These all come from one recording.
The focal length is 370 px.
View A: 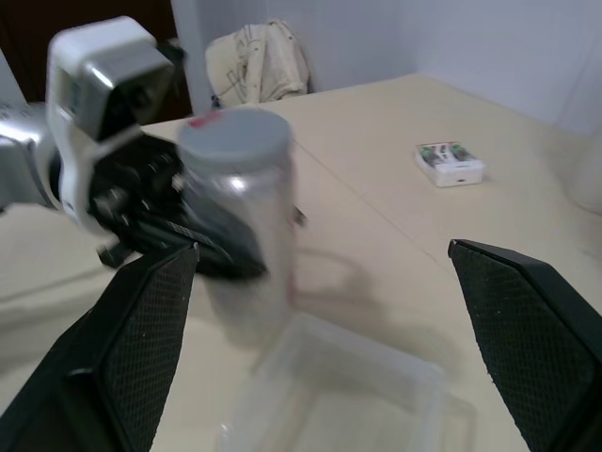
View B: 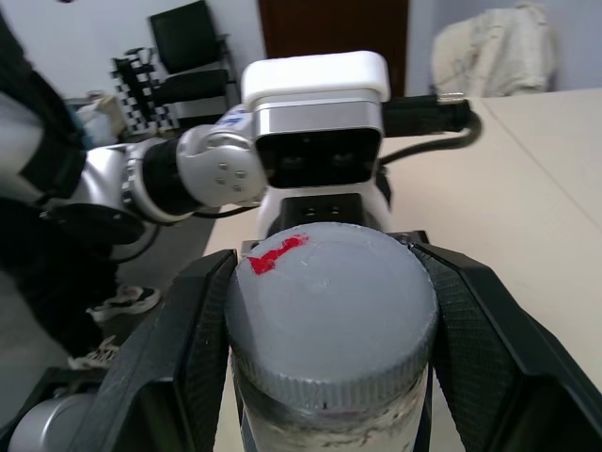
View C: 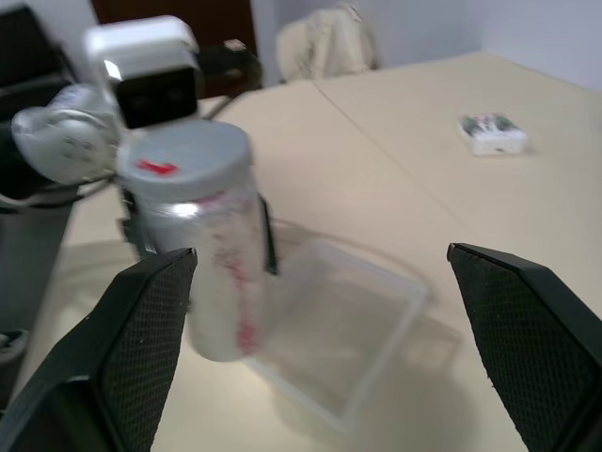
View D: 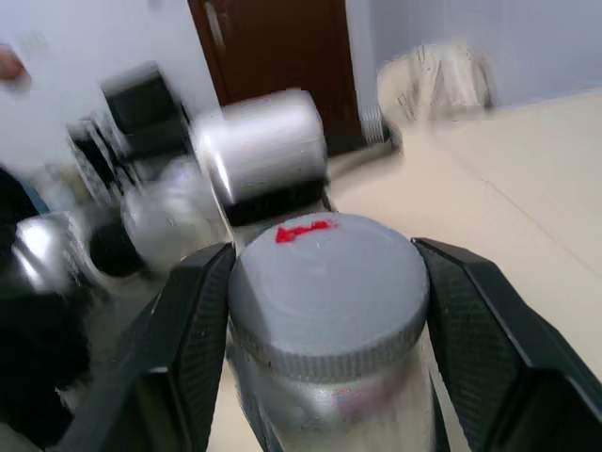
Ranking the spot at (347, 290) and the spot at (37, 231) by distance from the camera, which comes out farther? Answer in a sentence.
Ranking the spot at (347, 290) and the spot at (37, 231) by depth, the farther comes out as the spot at (37, 231).
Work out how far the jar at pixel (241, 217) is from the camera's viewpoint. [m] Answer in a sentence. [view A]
The depth of the jar at pixel (241, 217) is 0.167 m.
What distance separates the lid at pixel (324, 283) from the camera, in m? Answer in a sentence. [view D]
From the lens, the lid at pixel (324, 283) is about 0.085 m away.
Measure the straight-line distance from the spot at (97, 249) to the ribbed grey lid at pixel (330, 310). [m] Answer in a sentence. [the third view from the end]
A string stretched from the spot at (97, 249) to the ribbed grey lid at pixel (330, 310) would measure 0.321 m.
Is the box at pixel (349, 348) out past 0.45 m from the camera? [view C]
no
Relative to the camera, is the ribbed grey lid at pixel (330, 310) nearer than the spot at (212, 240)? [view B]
yes
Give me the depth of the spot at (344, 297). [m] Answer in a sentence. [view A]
The distance from the camera to the spot at (344, 297) is 0.324 m.
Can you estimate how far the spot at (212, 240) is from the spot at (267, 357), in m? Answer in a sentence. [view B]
From the spot at (267, 357) to the spot at (212, 240) it is 0.342 m.
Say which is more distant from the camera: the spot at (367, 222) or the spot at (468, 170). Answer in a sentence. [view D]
Between the spot at (367, 222) and the spot at (468, 170), the object deeper in the scene is the spot at (468, 170).
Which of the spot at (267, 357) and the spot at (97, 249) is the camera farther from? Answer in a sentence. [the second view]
For the spot at (267, 357) versus the spot at (97, 249), the deeper object is the spot at (97, 249).
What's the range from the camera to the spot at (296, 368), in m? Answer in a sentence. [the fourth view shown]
The estimated depth of the spot at (296, 368) from the camera is 0.076 m.
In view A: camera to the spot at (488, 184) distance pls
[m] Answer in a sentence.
Seen from the camera, the spot at (488, 184) lies at a depth of 0.462 m.
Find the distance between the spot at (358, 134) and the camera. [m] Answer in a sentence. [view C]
From the lens, the spot at (358, 134) is about 0.539 m away.
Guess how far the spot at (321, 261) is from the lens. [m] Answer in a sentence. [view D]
From where the picture was taken, the spot at (321, 261) is about 0.091 m away.
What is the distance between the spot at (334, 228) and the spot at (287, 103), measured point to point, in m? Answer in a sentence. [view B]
distance from the spot at (334, 228) to the spot at (287, 103) is roughly 0.047 m
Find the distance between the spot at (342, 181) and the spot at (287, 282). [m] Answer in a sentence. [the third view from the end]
The distance separating the spot at (342, 181) and the spot at (287, 282) is roughly 0.077 m.
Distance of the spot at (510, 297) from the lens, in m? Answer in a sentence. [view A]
The distance from the camera to the spot at (510, 297) is 0.075 m.
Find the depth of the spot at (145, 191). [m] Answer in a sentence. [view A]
Looking through the camera, the spot at (145, 191) is about 0.189 m away.
